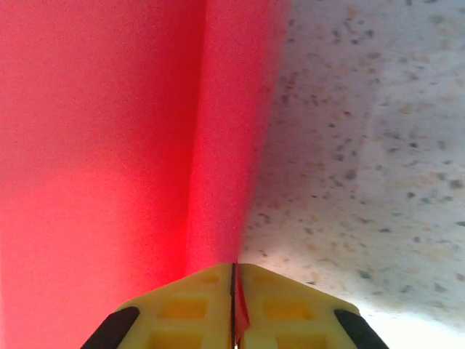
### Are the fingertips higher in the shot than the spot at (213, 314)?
Yes.

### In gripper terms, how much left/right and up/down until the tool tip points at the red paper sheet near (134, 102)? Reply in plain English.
I'd say 0.044 m left and 0.046 m up.

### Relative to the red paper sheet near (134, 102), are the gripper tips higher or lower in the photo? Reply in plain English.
The gripper tips are lower in the photo.

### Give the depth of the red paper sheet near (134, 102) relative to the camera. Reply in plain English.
Maybe 0.119 m.

